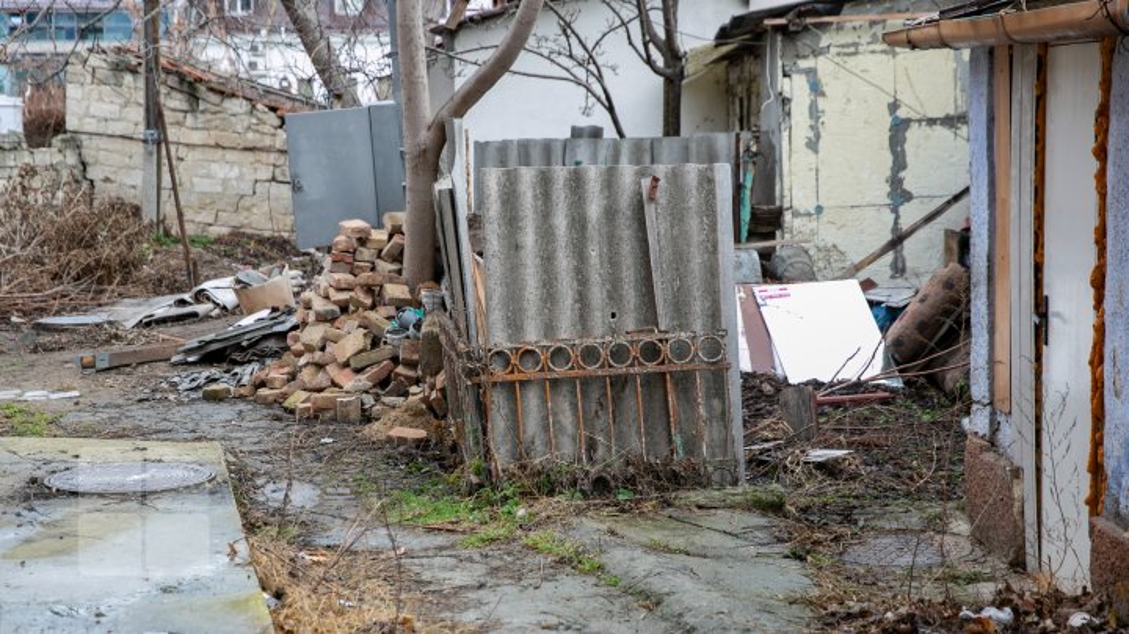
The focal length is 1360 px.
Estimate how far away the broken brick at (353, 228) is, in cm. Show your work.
Edge pixels: (339, 228), (372, 228)
Physical span ≈ 29.6 cm
Span in pixels = 372 - 339 = 33 px
Distance = focal length · physical span / span in pixels = 1360 · 29.6 / 33 = 1219.9 cm
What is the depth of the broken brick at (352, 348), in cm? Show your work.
Edge pixels: (333, 356), (370, 333)
Physical span ≈ 34.9 cm
Span in pixels = √((370 - 333)² + (356 - 333)²) = 44 px
Distance = focal length · physical span / span in pixels = 1360 · 34.9 / 44 = 1078.7 cm
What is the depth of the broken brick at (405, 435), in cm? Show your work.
Edge pixels: (386, 435), (427, 435)
Physical span ≈ 27.3 cm
Span in pixels = 427 - 386 = 41 px
Distance = focal length · physical span / span in pixels = 1360 · 27.3 / 41 = 905.6 cm
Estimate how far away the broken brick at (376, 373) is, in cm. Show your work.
Edge pixels: (366, 381), (394, 364)
Physical span ≈ 26.0 cm
Span in pixels = √((394 - 366)² + (381 - 364)²) = 33 px
Distance = focal length · physical span / span in pixels = 1360 · 26.0 / 33 = 1071.5 cm
